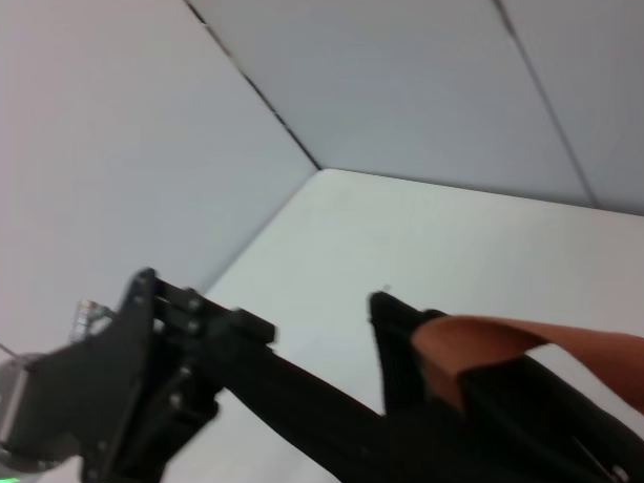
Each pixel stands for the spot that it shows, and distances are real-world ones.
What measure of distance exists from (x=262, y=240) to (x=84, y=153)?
220 mm

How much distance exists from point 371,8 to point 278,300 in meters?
0.31

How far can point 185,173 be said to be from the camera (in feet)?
2.42

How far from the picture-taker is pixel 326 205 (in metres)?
0.74

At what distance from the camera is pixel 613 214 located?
1.592 feet

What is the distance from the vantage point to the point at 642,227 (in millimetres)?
461

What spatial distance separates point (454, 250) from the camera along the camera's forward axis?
1.838 ft

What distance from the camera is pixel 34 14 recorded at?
0.62 m

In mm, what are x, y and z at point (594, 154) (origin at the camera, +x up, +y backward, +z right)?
(62, -453, 193)

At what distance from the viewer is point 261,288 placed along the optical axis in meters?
0.70

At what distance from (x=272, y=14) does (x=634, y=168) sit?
0.35 meters

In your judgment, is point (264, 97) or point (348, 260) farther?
point (264, 97)

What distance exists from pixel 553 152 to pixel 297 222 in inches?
13.45

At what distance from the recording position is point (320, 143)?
2.505 feet

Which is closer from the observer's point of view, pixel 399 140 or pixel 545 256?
pixel 545 256

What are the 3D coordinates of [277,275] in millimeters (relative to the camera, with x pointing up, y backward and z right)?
(-37, -696, -48)

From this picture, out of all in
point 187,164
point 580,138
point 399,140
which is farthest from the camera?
point 187,164

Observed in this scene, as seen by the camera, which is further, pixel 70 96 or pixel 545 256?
pixel 70 96

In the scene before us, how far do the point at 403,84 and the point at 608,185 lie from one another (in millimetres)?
183

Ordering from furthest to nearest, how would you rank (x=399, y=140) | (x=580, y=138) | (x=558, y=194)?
(x=399, y=140) > (x=558, y=194) > (x=580, y=138)

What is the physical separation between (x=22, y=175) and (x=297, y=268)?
292 mm

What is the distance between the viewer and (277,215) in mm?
794

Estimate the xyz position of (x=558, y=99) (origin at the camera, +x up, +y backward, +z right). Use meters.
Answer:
(0.096, -0.430, 0.159)
